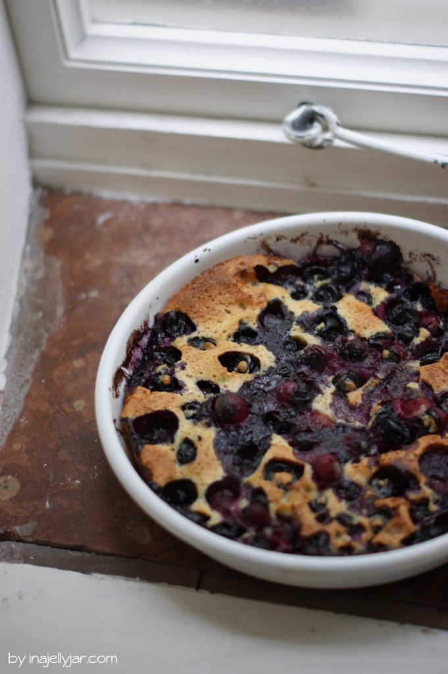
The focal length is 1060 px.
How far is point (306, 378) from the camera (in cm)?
49.2
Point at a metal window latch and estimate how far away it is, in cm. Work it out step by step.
Position in the image: (330, 129)
Opposite edges: (284, 119), (447, 164)
Span in pixels = sqrt((447 - 284)^2 + (164 - 119)^2) = 169 px
Physical span: about 9.0 cm
Distance from the camera = focal length * physical span / span in pixels = 1060 * 9.0 / 169 = 56.4 cm
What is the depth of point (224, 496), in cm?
45.9
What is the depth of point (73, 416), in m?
0.533
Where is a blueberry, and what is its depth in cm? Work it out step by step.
Position in the image: (154, 427)
Opposite edges: (131, 430), (177, 424)
Span in pixels = sqrt((177 - 131)^2 + (430 - 424)^2) = 46 px
Physical span: about 2.1 cm
Distance from the camera = focal length * physical span / span in pixels = 1060 * 2.1 / 46 = 48.4 cm
